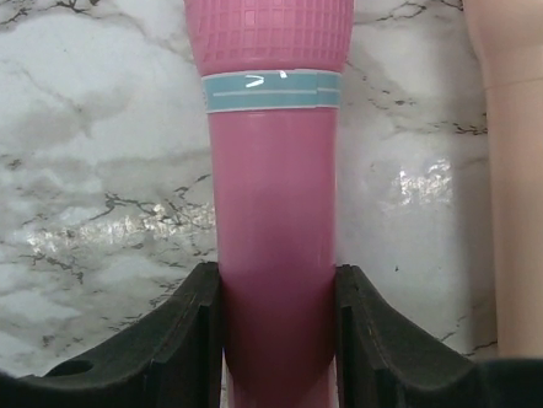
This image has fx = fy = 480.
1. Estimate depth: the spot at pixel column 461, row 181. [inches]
about 6.1in
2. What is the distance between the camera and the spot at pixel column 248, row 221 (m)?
about 0.118m
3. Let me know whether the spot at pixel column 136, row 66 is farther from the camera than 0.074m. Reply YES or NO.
YES
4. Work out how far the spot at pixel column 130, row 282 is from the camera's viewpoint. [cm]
about 16.9cm
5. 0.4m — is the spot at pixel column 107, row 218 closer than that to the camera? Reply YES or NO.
YES
